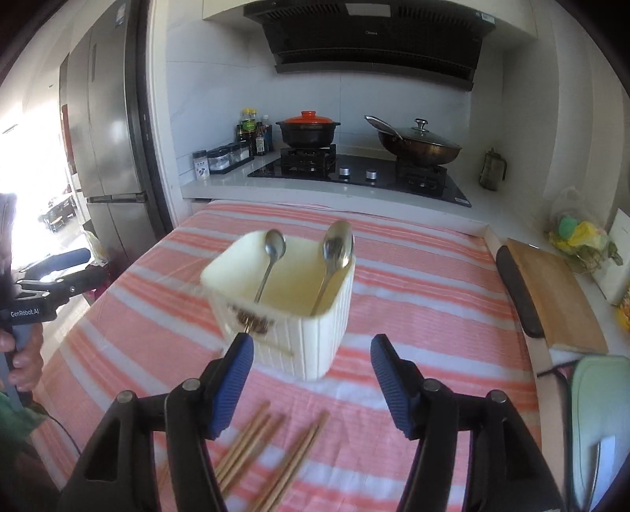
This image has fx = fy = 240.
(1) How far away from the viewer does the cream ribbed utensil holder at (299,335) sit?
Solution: 0.229 metres
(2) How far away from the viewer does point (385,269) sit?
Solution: 0.460 metres
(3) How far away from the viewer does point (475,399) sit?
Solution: 0.064 metres
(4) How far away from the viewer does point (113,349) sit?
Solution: 0.301 metres
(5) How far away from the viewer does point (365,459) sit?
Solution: 0.206 metres
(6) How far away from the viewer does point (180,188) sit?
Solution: 0.776 metres
